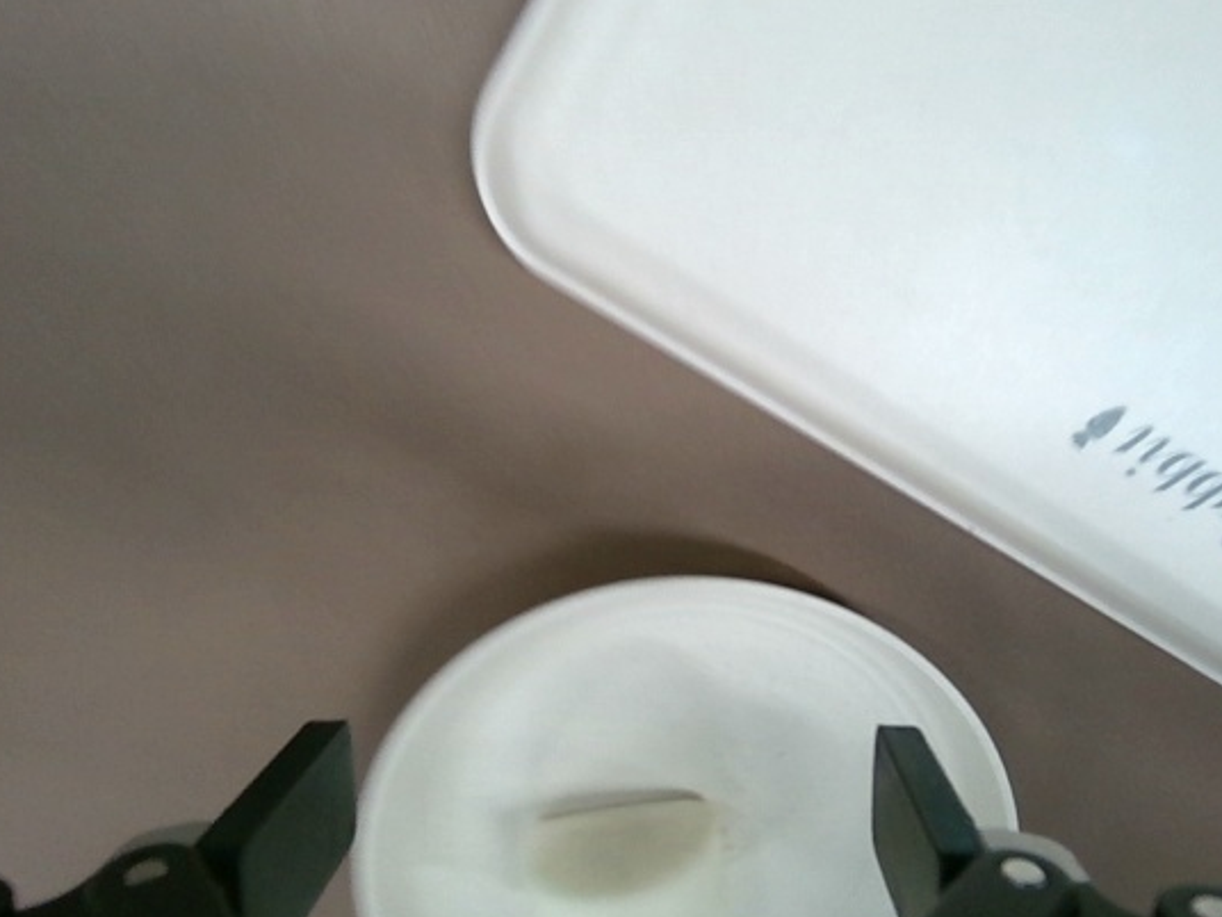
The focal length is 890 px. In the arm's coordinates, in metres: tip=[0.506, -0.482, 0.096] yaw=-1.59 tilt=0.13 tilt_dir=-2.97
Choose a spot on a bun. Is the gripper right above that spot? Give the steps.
Bun: pixel (630, 847)
Spot straight below the gripper: (623, 595)
Error right in the image ~ -0.001 m
Error up in the image ~ -0.088 m
Image right, in the arm's axes = (cos(yaw), sin(yaw)) = (cos(-1.59), sin(-1.59)) = (-0.019, -1.000)
Image up, in the arm's axes = (-sin(yaw), cos(yaw)) = (1.000, -0.019)
Move = error right * image right + error up * image up = -0.001 * (-0.019, -1.000) + (-0.088) * (1.000, -0.019) = (-0.088, 0.003) m
Target = tip + move = (0.506, -0.482) + (-0.088, 0.003) = (0.418, -0.479) m
Distance to move = sqrt((-0.088)**2 + 0.003**2) = 0.088 m
Lined up (within 0.02 m)? 0.088 >= 0.02, so no
